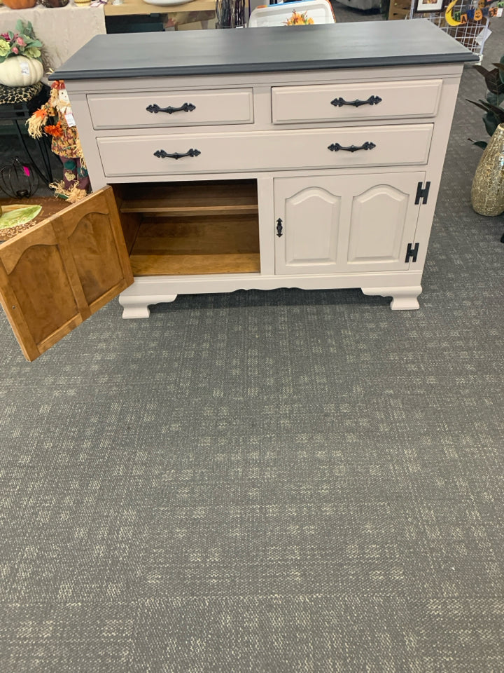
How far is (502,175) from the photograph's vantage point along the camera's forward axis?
2408mm

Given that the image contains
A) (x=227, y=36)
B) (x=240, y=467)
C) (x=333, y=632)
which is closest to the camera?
(x=333, y=632)

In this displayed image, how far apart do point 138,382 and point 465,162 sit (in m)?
2.42

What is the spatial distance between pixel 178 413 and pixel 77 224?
673mm

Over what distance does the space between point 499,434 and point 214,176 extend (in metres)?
1.22

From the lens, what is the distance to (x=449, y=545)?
1.28 meters

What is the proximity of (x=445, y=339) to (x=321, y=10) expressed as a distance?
1.84 m

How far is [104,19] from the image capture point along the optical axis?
2.95 meters

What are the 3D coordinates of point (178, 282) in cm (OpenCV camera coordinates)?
(-28, -21, 194)

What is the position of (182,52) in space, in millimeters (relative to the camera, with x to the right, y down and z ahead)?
(-224, -912, 1625)

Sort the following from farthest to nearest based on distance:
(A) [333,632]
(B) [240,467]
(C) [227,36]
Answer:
(C) [227,36]
(B) [240,467]
(A) [333,632]

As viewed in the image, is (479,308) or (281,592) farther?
(479,308)

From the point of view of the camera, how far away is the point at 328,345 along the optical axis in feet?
6.13

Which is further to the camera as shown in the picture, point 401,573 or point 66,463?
point 66,463

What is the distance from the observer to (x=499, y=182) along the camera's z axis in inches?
95.4

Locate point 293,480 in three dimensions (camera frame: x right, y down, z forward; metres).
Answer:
(0.12, 0.41, 1.45)

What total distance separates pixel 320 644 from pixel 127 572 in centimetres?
49

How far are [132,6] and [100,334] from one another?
2.11 m

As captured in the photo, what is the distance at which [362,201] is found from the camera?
173 cm

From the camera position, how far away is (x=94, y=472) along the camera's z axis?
1.49 meters

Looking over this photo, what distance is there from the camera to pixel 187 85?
1515 mm

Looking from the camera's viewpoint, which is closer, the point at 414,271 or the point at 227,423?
the point at 227,423

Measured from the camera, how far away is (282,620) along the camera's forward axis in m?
1.16
